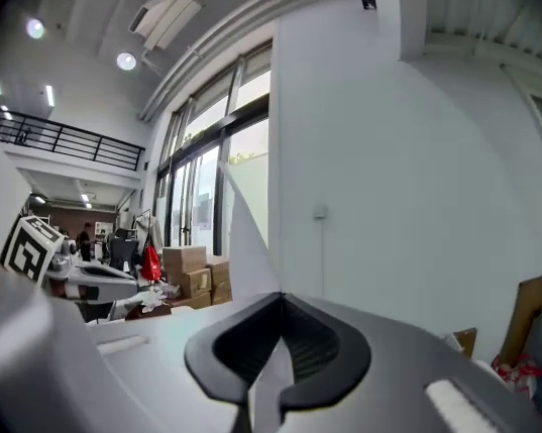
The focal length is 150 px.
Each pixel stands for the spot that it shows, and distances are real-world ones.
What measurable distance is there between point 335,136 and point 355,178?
12.37 inches

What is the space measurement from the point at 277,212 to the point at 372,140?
0.760 meters

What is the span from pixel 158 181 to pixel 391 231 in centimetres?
451.1

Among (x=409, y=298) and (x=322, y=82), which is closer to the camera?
(x=409, y=298)

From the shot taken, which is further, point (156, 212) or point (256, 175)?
point (156, 212)

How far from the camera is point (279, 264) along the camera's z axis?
0.992 m

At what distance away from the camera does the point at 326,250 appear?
2.745 feet

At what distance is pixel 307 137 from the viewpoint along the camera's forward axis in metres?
0.970

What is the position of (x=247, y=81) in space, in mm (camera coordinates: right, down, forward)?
(-404, -2147, 1951)

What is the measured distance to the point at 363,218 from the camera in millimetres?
739

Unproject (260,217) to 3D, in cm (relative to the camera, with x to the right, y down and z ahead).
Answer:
(-10.2, 1.0, 152.4)

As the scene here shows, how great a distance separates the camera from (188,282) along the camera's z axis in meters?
0.934

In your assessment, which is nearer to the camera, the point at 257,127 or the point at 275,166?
the point at 275,166

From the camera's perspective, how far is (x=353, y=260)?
2.442ft

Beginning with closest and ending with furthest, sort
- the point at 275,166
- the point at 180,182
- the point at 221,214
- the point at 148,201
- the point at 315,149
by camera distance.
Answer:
the point at 315,149
the point at 275,166
the point at 221,214
the point at 180,182
the point at 148,201

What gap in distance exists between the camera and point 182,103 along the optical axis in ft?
10.773

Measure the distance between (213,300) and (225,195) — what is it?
3.992 ft

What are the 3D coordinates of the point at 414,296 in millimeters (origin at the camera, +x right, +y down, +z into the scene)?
(739, 418, 538)

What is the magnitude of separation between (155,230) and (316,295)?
303.3 cm

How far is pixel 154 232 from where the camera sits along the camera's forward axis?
2.533 metres

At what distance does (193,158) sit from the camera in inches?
94.18

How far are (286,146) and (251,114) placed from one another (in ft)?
3.279

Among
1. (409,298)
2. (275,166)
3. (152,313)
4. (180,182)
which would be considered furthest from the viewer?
(180,182)
